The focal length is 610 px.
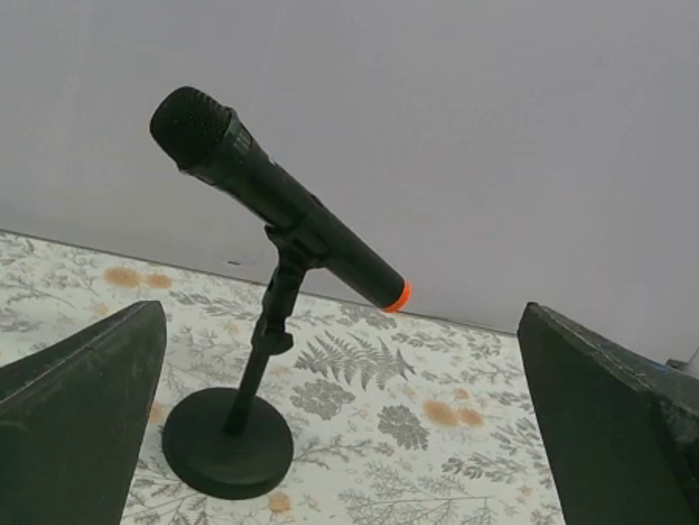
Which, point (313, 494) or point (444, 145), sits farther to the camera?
point (444, 145)

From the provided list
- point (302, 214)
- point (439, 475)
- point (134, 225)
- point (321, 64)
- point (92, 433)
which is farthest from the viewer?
point (134, 225)

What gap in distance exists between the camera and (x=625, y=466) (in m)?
0.096

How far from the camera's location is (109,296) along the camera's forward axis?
0.651 metres

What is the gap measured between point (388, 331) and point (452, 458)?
205 mm

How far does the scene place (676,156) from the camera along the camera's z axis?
0.812 metres

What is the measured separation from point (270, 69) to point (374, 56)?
117 millimetres

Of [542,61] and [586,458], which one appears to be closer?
[586,458]

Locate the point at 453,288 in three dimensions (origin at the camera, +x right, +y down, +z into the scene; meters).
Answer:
(0.148, 0.037, 0.871)

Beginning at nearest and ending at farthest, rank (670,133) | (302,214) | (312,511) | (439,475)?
(302,214) → (312,511) → (439,475) → (670,133)

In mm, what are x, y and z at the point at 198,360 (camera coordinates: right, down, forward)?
(-152, 98, 618)

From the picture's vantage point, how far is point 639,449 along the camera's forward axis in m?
0.091

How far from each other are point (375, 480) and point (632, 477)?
50.4cm

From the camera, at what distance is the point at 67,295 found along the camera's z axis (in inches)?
24.83

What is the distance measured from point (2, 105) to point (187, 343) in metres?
0.323

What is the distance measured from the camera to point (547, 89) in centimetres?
73.1

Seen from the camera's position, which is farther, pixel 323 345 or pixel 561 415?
pixel 323 345

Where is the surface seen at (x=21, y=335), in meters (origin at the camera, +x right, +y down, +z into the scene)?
(-0.302, 0.067, 0.560)

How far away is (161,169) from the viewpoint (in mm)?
708

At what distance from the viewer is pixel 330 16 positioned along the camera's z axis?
647 millimetres

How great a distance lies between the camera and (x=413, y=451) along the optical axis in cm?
61.8

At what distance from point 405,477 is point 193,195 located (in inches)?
15.74

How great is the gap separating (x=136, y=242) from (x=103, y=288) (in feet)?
0.359
